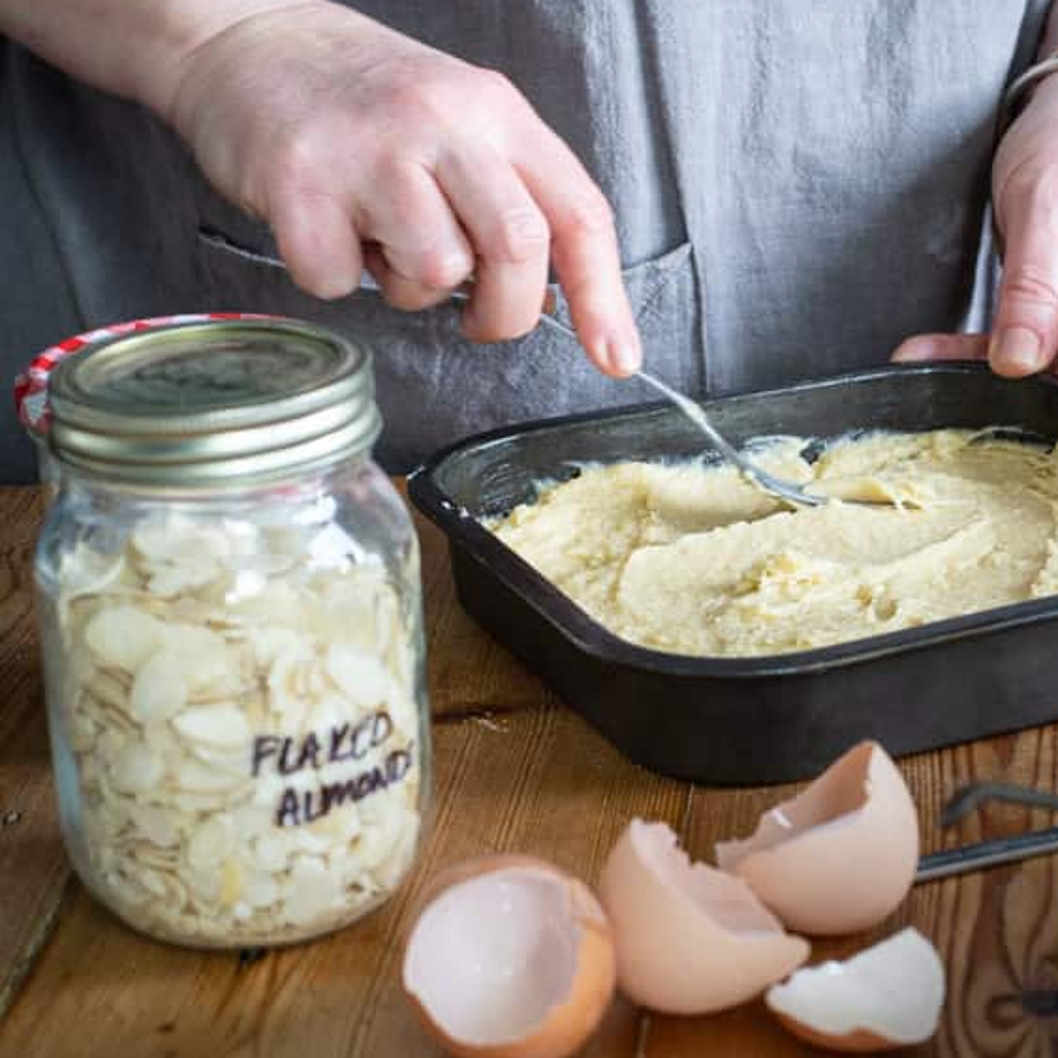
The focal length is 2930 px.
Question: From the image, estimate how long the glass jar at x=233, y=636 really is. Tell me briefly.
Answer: Best guess, 13.3 cm.

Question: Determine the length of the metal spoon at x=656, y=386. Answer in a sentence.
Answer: It's about 20.0 cm long.

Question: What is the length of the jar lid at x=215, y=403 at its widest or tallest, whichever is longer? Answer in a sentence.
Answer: It measures roughly 6.8 cm.

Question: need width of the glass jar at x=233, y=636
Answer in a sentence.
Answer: It's about 8.1 cm across.

